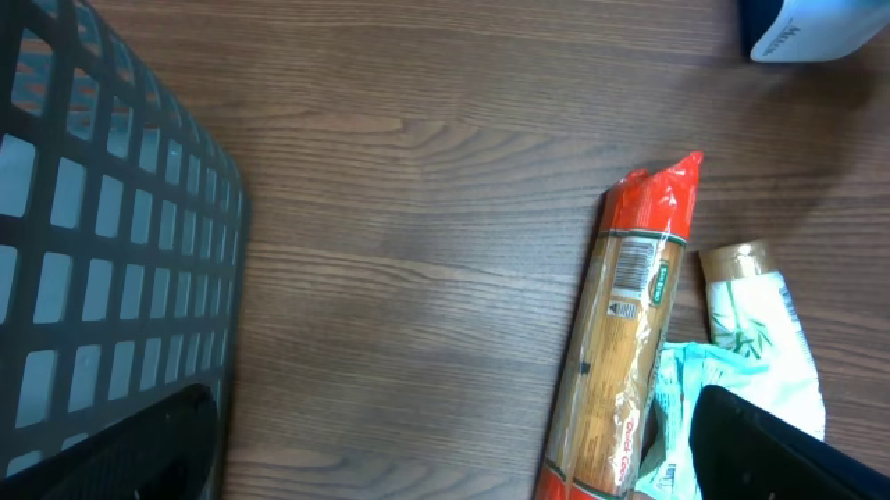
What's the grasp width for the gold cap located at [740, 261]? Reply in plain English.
From the image, the width of the gold cap located at [740, 261] is estimated at 25mm.
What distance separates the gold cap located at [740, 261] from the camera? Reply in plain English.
The distance between the camera and the gold cap located at [740, 261] comes out to 338mm.
